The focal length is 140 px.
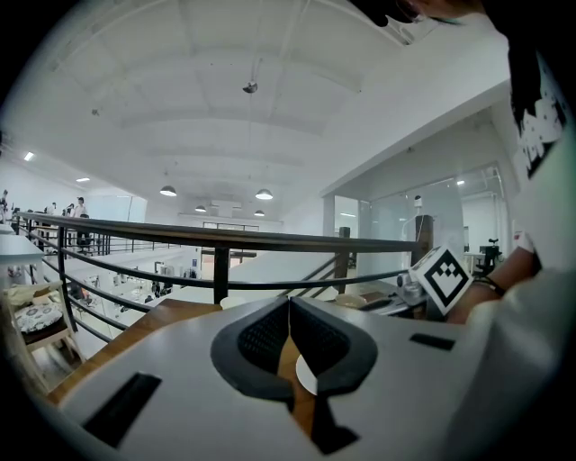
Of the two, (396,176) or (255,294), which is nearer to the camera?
(255,294)

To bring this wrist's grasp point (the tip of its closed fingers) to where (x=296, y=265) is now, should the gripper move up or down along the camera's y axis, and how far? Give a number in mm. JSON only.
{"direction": "down", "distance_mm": 505}

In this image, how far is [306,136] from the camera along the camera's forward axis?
119.49 inches

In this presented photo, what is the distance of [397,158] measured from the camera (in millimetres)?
2463

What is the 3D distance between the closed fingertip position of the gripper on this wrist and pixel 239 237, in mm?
474

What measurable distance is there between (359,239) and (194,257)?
6326 mm

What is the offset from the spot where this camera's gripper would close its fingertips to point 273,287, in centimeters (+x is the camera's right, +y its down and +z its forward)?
(-7.0, 20.7, 47.8)

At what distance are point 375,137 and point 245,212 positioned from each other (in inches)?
200.08

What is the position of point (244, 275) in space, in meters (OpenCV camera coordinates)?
(-0.616, 0.649, 1.871)

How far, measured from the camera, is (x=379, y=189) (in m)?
3.32

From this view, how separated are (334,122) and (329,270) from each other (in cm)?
303.8

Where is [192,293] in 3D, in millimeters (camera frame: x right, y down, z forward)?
(-1081, 729, 1290)

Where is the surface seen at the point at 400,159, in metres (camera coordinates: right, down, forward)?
(2.668, -1.653, 2.430)

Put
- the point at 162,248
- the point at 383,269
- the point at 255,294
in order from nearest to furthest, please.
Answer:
1. the point at 255,294
2. the point at 383,269
3. the point at 162,248

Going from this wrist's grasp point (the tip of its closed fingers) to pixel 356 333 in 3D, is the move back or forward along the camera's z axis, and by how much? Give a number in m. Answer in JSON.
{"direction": "back", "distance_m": 0.058}

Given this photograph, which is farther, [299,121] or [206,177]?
[206,177]

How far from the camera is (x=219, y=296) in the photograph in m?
0.51

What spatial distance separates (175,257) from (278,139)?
576.5cm

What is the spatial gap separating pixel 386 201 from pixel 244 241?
160.35 inches

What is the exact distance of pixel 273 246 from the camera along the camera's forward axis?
1.898 ft

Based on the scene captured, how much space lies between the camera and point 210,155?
3.54 m

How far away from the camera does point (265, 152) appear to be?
3.61 meters

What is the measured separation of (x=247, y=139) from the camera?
10.220 ft

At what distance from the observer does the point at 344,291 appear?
222.1 cm

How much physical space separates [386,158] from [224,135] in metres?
3.62

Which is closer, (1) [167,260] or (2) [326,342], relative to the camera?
(2) [326,342]

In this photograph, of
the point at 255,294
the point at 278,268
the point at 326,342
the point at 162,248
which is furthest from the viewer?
the point at 162,248
